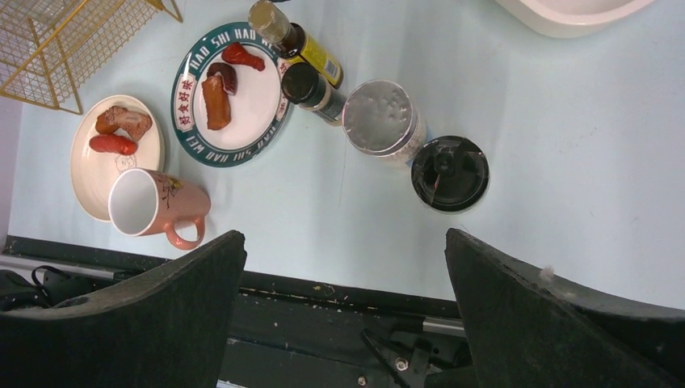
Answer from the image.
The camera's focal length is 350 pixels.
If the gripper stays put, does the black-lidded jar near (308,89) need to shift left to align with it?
nope

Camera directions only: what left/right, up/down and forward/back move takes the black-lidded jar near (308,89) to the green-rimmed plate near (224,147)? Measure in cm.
left by 13.2 centimeters, down by 3.5 centimeters and forward by 14.9 centimeters

